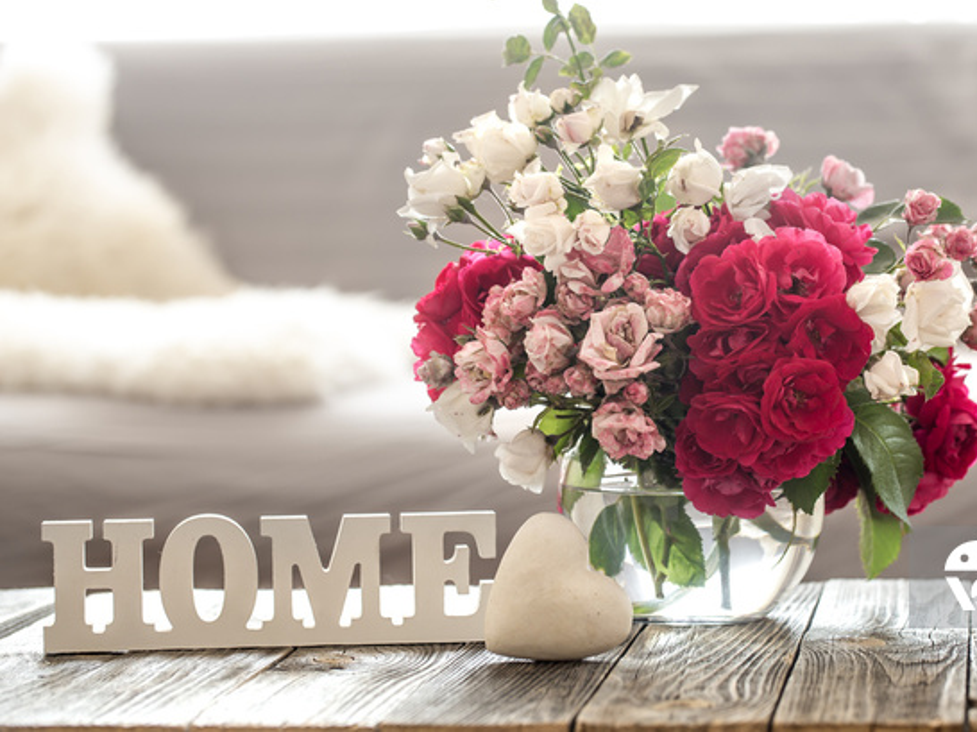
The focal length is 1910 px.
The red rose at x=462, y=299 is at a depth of 114 cm.
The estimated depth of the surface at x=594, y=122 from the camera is 112 cm.
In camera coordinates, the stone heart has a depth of 111 cm.
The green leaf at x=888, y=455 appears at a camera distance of 111 cm.
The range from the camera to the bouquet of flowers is 107 cm.
